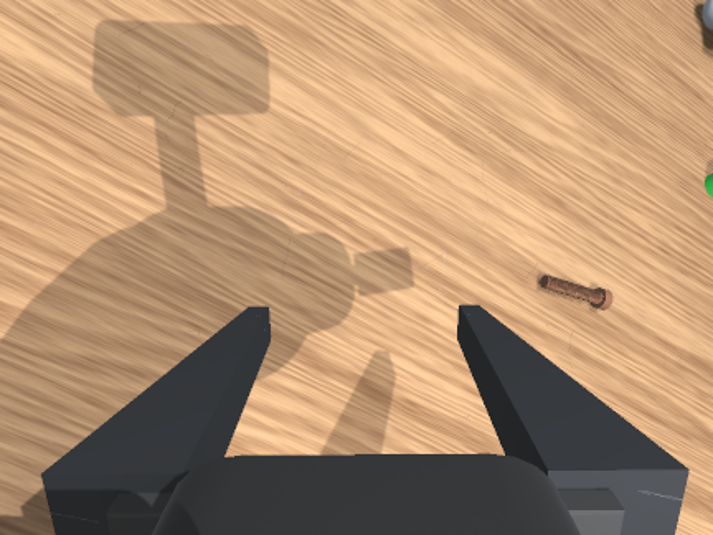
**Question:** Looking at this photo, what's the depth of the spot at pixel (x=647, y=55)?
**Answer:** 37.0 centimetres

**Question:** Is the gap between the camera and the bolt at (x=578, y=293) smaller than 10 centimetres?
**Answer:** no

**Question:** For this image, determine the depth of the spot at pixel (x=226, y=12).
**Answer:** 25.1 centimetres

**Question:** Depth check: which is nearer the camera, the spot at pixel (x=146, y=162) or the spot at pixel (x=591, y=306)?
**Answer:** the spot at pixel (x=146, y=162)

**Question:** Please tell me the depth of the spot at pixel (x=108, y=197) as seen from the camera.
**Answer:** 20.8 centimetres

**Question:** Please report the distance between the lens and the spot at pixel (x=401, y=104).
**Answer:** 27.5 centimetres

